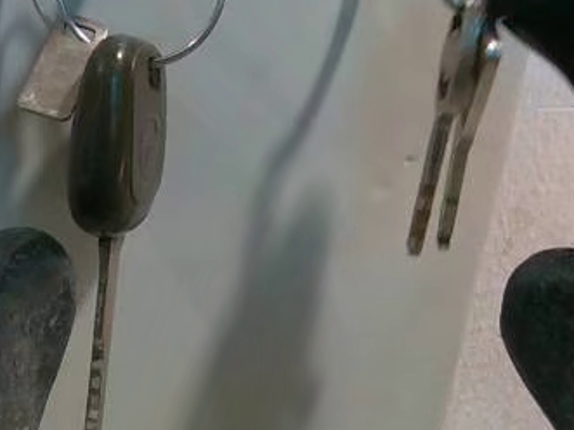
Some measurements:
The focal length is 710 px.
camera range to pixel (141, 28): 0.133 meters.
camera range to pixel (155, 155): 0.125 meters.
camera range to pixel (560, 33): 0.132 meters.
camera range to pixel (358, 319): 0.190 meters.
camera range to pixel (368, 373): 0.198 meters.
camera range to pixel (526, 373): 0.101 meters.
